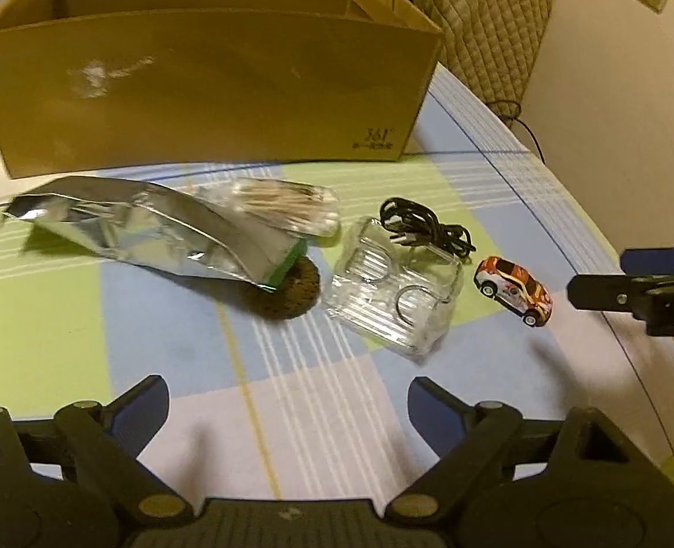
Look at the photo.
[INFO] the point at 392,485 range from camera: 202mm
[INFO] camera depth of the point at 658,240: 715mm
[INFO] lens-to-point at 133,123 distance: 265mm
[INFO] depth to the point at 530,349: 279mm
[INFO] less depth (the point at 77,319 vs the point at 430,58): The point at 77,319
[INFO] the point at 283,246 observed depth: 252mm
